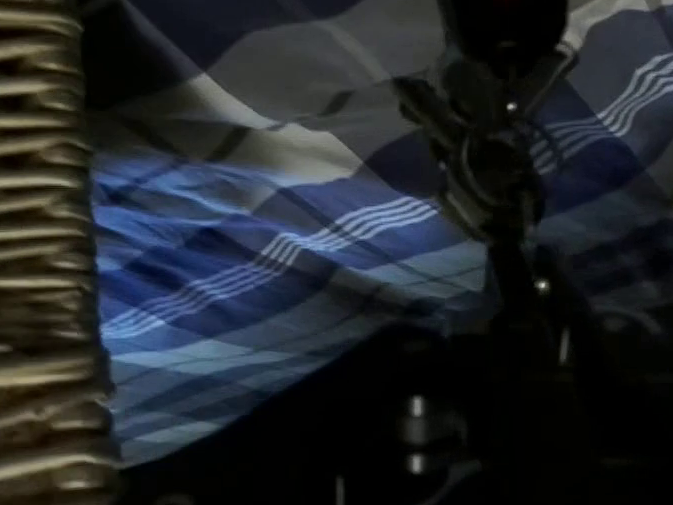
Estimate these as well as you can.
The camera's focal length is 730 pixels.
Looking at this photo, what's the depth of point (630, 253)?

0.732m

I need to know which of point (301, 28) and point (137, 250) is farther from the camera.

point (137, 250)

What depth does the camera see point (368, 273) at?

0.687m

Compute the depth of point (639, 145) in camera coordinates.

0.535m

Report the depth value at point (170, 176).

0.512m

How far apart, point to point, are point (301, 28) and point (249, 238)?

0.243m

